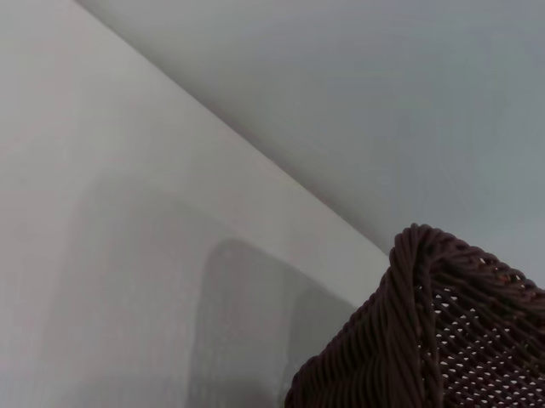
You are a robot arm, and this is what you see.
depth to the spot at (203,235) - 27.5cm.
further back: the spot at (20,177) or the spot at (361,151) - The spot at (361,151).
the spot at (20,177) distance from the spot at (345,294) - 23.8cm.
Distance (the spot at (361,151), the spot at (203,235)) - 16.3cm.
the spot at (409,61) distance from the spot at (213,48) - 12.3cm.
